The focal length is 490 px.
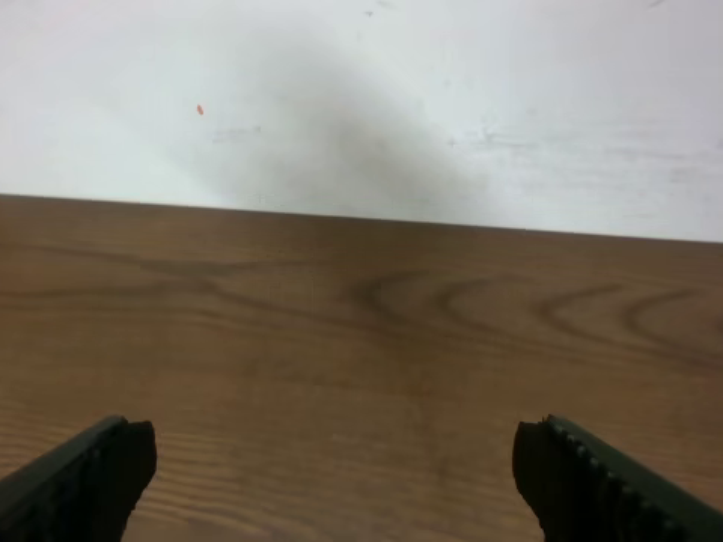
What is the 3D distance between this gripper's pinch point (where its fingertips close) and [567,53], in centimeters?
39.2

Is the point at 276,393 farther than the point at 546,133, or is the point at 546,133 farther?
the point at 276,393

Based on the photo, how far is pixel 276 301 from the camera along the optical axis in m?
0.56

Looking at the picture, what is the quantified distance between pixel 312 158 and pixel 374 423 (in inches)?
11.16

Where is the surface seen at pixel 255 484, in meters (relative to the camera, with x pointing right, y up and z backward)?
(-0.104, -0.207, -0.469)

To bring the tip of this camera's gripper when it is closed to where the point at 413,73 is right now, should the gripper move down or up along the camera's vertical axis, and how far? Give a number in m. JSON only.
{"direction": "up", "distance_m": 0.201}

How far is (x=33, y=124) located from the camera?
19.91 inches

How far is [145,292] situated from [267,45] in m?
0.32

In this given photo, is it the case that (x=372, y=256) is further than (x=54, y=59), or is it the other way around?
(x=372, y=256)

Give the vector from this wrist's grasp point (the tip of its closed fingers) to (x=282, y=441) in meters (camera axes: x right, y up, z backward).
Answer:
(-0.074, -0.138, -0.393)

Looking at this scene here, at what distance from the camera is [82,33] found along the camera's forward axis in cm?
40.2

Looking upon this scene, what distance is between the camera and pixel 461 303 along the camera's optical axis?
21.99 inches

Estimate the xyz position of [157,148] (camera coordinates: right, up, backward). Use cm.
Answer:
(-22.5, 13.5, -52.7)

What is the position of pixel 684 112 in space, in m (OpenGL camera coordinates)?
(0.276, 0.136, -0.429)

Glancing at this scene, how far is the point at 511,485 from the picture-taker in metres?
0.47

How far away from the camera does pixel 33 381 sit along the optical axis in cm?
51.5

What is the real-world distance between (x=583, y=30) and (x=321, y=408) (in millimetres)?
404

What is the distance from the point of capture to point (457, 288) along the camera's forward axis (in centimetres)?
56.8

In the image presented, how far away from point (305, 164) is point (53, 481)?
48.5 centimetres

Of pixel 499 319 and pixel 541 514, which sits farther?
pixel 499 319

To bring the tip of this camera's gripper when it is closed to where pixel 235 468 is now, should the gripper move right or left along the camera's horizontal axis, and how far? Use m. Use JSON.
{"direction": "left", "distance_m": 0.119}

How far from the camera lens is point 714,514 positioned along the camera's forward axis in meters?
0.06

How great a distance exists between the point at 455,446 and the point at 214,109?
406mm

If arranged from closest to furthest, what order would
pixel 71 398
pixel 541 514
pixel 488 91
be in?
pixel 541 514 < pixel 488 91 < pixel 71 398

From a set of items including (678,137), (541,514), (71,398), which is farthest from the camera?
(71,398)

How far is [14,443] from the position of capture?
19.06 inches

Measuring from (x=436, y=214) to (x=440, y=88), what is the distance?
0.19 m
